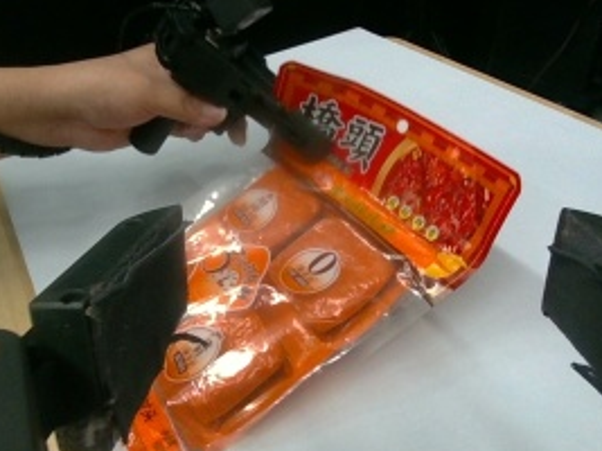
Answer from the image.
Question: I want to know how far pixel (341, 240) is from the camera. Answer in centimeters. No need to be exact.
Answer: 31 centimeters

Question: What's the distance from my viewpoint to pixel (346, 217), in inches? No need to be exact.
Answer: 12 inches

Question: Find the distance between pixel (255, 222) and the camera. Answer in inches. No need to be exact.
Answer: 13 inches

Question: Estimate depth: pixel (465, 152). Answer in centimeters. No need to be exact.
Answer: 28 centimeters

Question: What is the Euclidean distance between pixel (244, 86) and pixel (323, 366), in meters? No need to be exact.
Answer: 0.18 meters

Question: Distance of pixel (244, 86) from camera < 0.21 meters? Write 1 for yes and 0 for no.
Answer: 0

